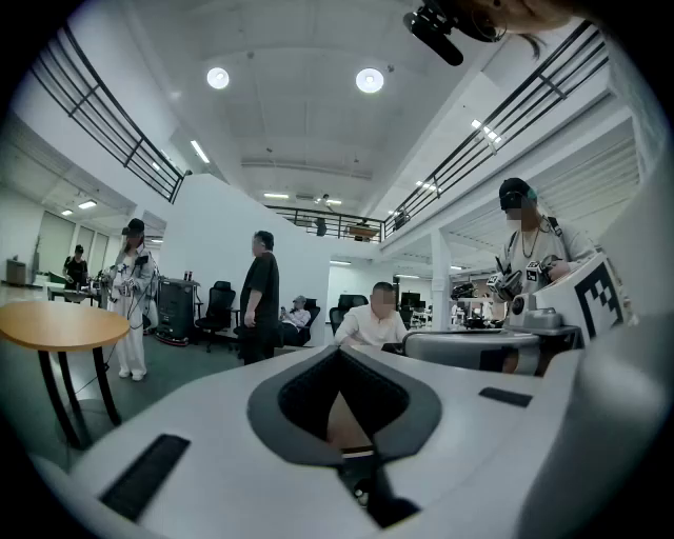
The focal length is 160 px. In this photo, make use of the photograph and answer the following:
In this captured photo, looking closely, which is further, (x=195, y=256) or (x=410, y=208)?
(x=410, y=208)

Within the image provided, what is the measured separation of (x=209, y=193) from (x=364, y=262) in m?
5.186

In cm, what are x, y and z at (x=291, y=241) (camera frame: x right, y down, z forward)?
(-93.0, -53.8, 311.1)

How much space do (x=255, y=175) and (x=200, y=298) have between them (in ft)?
19.792

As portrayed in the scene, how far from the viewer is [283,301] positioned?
2.827m

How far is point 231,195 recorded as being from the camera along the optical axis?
2.950 m

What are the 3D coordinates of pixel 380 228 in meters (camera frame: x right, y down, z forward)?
(1.464, -1.325, 5.165)

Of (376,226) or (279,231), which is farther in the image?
(376,226)

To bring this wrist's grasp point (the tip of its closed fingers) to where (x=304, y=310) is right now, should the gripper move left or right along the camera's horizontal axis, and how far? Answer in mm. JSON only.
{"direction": "left", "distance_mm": 567}

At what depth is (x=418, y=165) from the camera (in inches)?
166.64

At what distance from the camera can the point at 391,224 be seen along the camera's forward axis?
500.8 cm

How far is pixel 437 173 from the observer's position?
2780 millimetres

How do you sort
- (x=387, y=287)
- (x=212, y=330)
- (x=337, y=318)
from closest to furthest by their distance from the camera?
(x=387, y=287) < (x=337, y=318) < (x=212, y=330)

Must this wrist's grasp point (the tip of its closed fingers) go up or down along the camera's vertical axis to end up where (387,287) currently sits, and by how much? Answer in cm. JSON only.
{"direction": "down", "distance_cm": 9.2}

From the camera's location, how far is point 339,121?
12.307 feet

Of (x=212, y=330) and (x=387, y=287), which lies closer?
(x=387, y=287)

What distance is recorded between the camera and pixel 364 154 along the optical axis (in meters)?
4.977

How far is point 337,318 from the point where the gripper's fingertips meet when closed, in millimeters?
1568

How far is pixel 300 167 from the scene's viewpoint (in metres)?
5.711

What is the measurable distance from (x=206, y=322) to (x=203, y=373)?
1033mm

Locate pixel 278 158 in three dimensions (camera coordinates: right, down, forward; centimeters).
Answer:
(-230.0, -431.3, 529.2)

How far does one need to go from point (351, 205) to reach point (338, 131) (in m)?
3.756

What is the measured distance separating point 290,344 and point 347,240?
11.678 ft

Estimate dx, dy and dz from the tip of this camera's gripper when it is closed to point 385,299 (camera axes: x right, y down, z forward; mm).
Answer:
(341, 172, 990)

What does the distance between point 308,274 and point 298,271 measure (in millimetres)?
194

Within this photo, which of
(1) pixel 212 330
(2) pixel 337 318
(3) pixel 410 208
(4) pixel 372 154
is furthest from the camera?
(4) pixel 372 154

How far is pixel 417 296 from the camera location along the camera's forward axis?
18.236ft
